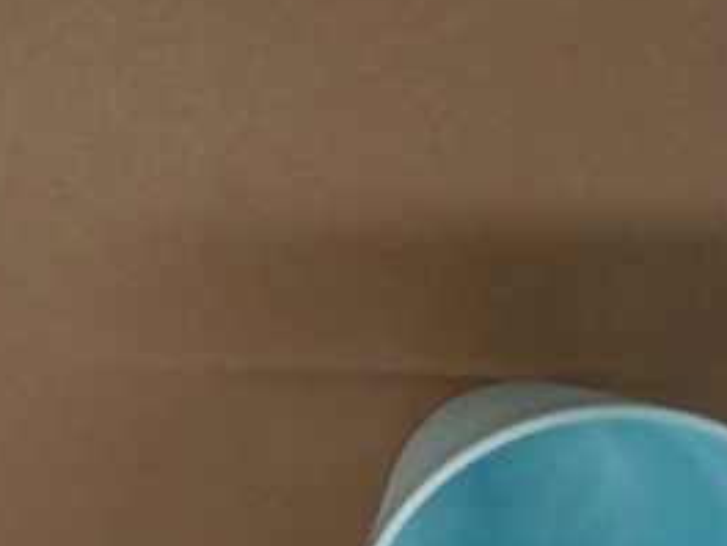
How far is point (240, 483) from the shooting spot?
230 millimetres

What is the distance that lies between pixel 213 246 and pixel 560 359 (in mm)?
78

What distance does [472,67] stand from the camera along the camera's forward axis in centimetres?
22.8

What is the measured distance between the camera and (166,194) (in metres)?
0.227

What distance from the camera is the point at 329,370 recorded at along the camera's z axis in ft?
0.754

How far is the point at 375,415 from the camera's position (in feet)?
0.757

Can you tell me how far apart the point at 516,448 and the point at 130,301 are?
8.9 centimetres

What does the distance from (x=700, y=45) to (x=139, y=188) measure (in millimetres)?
120

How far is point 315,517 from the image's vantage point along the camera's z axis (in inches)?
9.11

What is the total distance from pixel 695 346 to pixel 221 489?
4.23 inches

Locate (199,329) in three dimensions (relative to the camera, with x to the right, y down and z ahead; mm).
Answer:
(-35, 12, 228)

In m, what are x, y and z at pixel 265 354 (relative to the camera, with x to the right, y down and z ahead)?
(-0.021, 0.018, 0.229)

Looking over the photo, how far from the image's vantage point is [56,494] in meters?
0.229

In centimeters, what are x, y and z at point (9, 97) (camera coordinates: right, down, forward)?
(-7.3, -3.6, 22.4)

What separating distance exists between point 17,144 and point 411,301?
89 millimetres

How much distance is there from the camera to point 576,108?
229 mm

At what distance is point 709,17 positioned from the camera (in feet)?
0.752

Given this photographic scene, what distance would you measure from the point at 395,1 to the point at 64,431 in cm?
11.4
